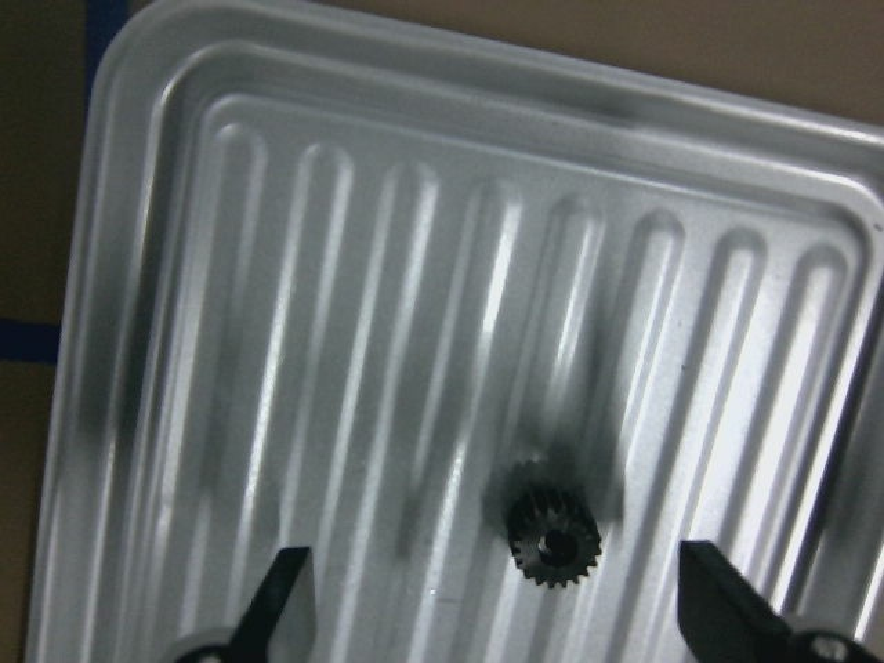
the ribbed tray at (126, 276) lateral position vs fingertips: left 86 millimetres
